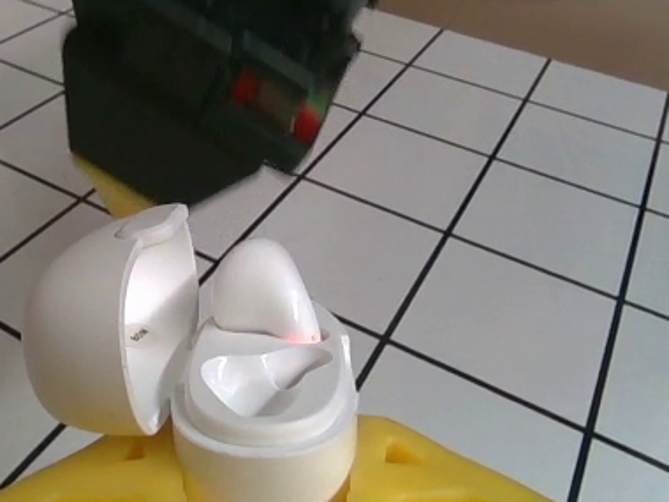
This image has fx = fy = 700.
- Has the white charging case seen at (259, 478) got more than 0.09m of space between it and the camera? True or false?
= false
- What's the as-the-crow-flies distance from the white charging case seen at (259, 478) to pixel (500, 157) in metres?
= 0.460
- From where this photo was taken, how far away is pixel (254, 384) in metres?
= 0.081
- Could you estimate how far pixel (101, 256) is from the camera in metres?
= 0.074
- is pixel (303, 110) more distant from the lens than pixel (500, 157)
True or false?
= false
- What's the camera depth reading for pixel (39, 22) in metres?
= 0.582
- Estimate the camera's range to pixel (176, 175). Answer in metres.
= 0.180
- Tell me how far into the scene pixel (529, 295) sits, measured from the camera. Answer in metres.
= 0.402
